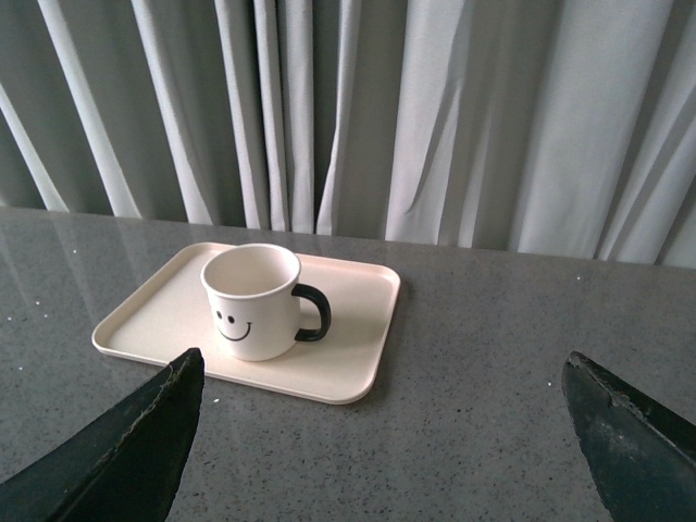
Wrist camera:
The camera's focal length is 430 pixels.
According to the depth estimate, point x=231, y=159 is 65 cm from the camera.
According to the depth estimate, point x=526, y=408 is 38 cm from the camera.
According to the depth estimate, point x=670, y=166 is 49 cm from the camera.
